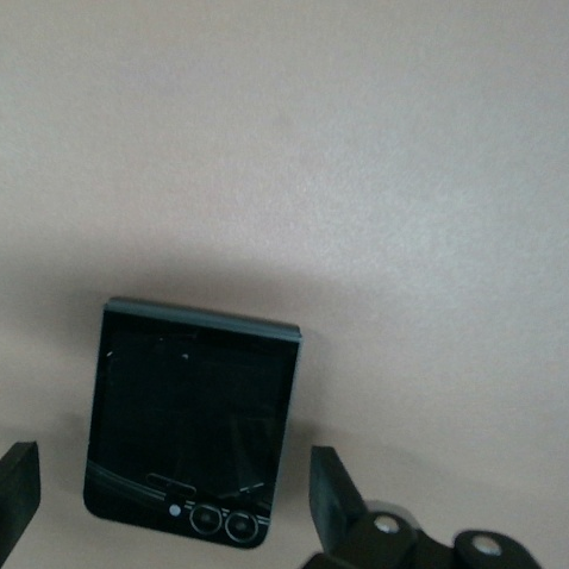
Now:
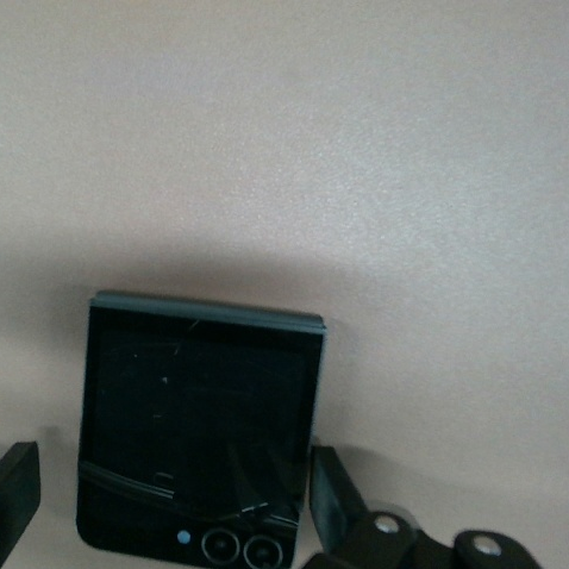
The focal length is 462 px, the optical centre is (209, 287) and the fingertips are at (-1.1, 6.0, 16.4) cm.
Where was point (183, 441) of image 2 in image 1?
[178, 428]
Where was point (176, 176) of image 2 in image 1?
[181, 202]
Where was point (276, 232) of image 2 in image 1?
[264, 253]
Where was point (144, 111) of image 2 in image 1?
[156, 145]
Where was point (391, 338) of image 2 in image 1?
[358, 348]
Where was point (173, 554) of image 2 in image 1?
[165, 525]
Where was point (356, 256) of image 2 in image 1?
[331, 277]
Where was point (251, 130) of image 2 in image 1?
[247, 166]
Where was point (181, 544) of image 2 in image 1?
[172, 516]
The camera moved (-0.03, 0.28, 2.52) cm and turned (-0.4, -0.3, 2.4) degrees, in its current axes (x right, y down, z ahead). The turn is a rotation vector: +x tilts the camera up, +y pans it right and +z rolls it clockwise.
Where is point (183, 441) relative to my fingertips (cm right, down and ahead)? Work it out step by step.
Same point in image 1: (178, 428)
Lens distortion: small
Without the rotation = (178, 428) rotated by (0.4, 0.3, -2.4) degrees = (186, 426)
Shift in y = 426 − 441 = -15 px
Pixels from centre = 426 − 287 = 139 px
Depth = (focal length × move down − pixels from centre × move ahead) / shift = (462 × 0.28 − 139 × 2.52) / (-15) = (129.36 − 350.28) / (-15) = -220.92 / (-15) = 14.7 cm
Right of the camera = (x − centre x) × depth / focal length = (183 − 209) × 14.7 / 462 = -0.8 cm
Down from the camera = (y − centre y) × depth / focal length = (441 − 287) × 14.7 / 462 = 4.9 cm
From the fingertips = (right, down, depth) − fingertips = (-0.8, 4.9, 14.7) − (-1.1, 6.0, 16.4) = (0.3, -1.1, -1.7) cm
Would the fingertips close on that exact spot? maybe
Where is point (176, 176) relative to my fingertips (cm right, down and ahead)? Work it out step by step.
Same point in image 1: (181, 202)
Lens distortion: small
Without the rotation = (181, 202) rotated by (0.4, 0.3, -2.4) degrees = (180, 200)
Shift in y = 200 − 176 = 24 px
Pixels from centre = 200 − 287 = -87 px
Depth = (focal length × move down − pixels from centre × move ahead) / shift = (462 × 0.28 − (-87) × 2.52) / 24 = (129.36 − (-219.24)) / 24 = 348.6 / 24 = 14.5 cm
Right of the camera = (x − centre x) × depth / focal length = (176 − 209) × 14.5 / 462 = -1.0 cm
Down from the camera = (y − centre y) × depth / focal length = (176 − 287) × 14.5 / 462 = -3.5 cm
From the fingertips = (right, down, depth) − fingertips = (-1.0, -3.5, 14.5) − (-1.1, 6.0, 16.4) = (0.1, -9.5, -1.9) cm
Would the fingertips close on that exact spot? no
